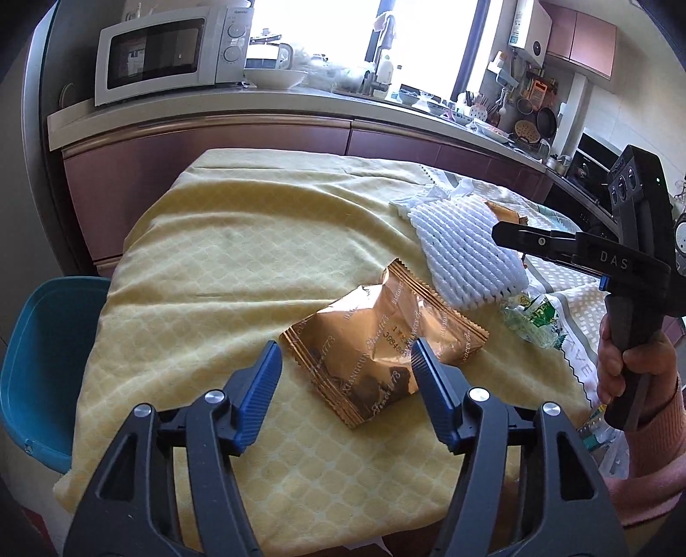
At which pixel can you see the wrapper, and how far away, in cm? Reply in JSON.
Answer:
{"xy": [382, 343], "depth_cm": 13.3}

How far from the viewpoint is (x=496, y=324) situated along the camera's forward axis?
7.54 inches

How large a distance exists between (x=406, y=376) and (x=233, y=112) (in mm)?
577

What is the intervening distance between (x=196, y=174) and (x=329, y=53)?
3.533 ft

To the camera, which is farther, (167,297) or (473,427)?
(167,297)

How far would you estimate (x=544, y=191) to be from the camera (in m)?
1.241

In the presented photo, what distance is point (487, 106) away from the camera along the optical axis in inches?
50.71

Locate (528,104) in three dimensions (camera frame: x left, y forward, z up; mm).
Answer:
(-1414, 1332, 1335)

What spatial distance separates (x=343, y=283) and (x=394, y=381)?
3.35 inches

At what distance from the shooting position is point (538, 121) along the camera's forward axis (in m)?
1.358

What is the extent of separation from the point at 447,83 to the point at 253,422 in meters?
1.929

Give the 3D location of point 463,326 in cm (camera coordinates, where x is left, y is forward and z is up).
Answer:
(-7.3, 15.0, -3.0)

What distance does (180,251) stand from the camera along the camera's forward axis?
17.3 centimetres

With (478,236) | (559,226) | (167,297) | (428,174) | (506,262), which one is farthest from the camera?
(559,226)

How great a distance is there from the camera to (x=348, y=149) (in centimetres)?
63.4

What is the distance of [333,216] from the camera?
0.249m

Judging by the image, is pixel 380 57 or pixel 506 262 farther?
pixel 380 57

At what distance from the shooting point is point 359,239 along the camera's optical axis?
0.235 metres
